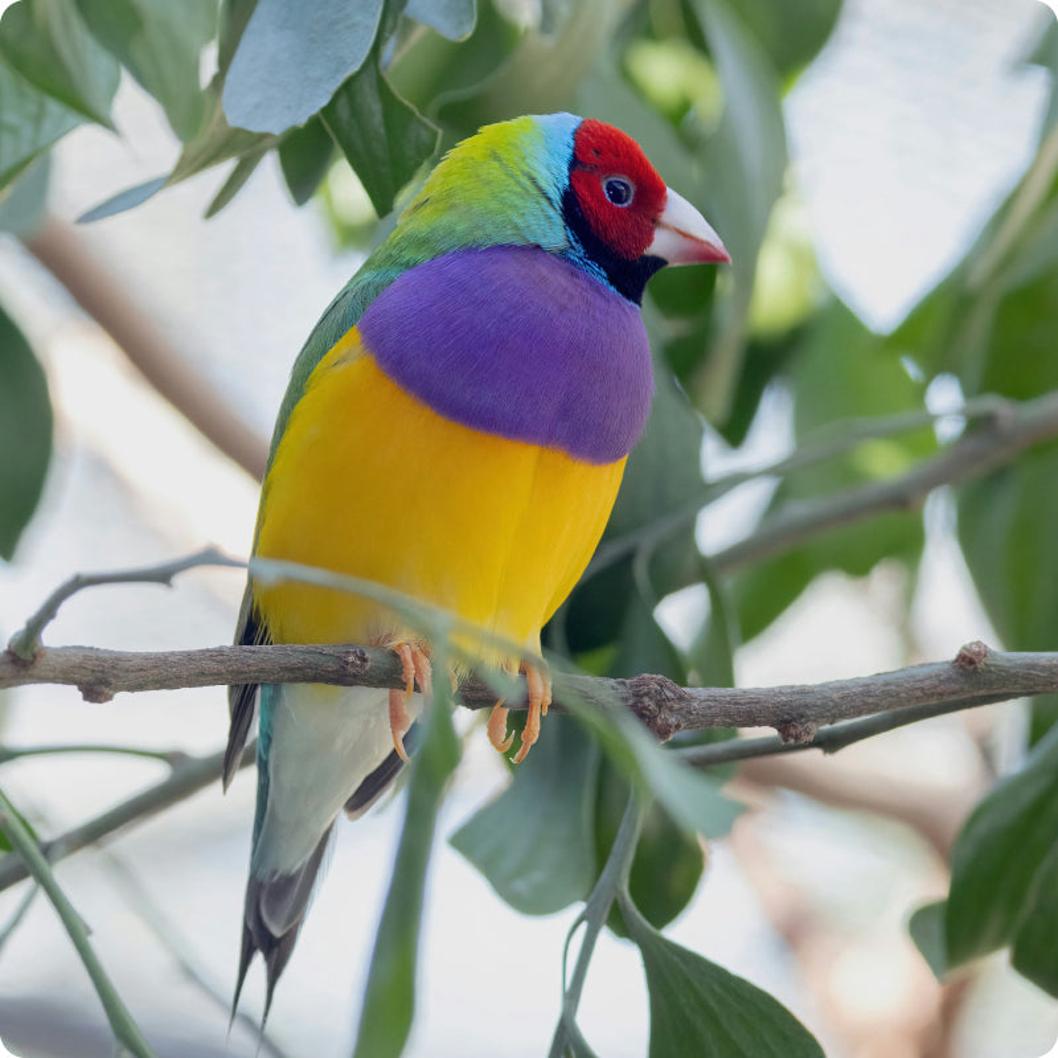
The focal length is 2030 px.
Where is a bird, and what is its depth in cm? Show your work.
Location: (448, 464)
Opposite edges: (237, 1000), (594, 121)
Size in the image = sqrt((594 - 237)^2 + (1000 - 121)^2) = 949 px
Physical size ≈ 12.3 cm
Distance = focal length * physical size / size in the image = 2030 * 12.3 / 949 = 26.3 cm
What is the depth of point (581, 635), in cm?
29.4
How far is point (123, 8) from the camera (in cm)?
24.4
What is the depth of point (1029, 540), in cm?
31.9
